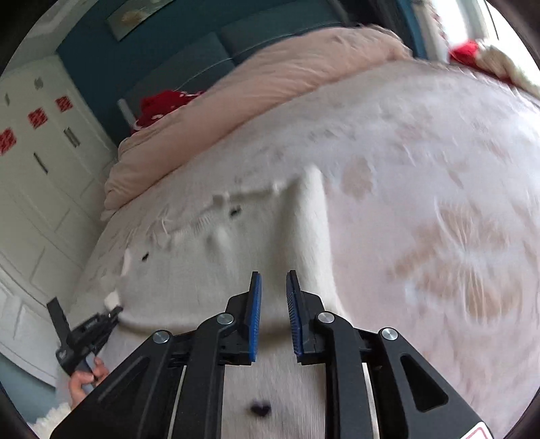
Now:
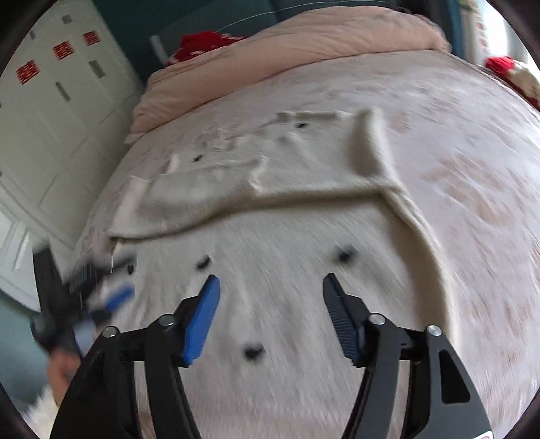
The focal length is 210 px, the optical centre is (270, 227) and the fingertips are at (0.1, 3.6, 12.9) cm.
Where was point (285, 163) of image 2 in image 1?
[207, 278]
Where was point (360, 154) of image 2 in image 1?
[285, 258]
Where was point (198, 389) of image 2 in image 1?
out of view
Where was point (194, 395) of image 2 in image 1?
out of view
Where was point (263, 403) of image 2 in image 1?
out of view
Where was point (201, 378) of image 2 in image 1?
out of view
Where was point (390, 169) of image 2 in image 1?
[322, 278]
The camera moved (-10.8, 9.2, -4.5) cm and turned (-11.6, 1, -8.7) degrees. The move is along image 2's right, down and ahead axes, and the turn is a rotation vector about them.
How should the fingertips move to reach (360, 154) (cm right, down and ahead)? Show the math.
Same point in image 1: (285, 258)
Lens distortion: too large to triangulate
Estimated depth ~ 25.7 cm
Right of the camera ~ 12.3 cm
Down from the camera ~ -10.1 cm
From the fingertips = (right, down, depth) - fingertips = (12.3, -10.1, 25.7) - (0.1, 3.6, 12.9) = (12.2, -13.7, 12.8) cm
Between the fingers? no
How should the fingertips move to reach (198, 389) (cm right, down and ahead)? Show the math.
Same point in image 1: out of view, so can't triangulate
Estimated depth ~ 14.8 cm
Right of the camera ~ -7.0 cm
Down from the camera ~ 15.6 cm
From the fingertips = (right, down, depth) - fingertips = (-7.0, 15.6, 14.8) - (0.1, 3.6, 12.9) = (-7.1, 12.0, 1.9) cm
Between the fingers? no
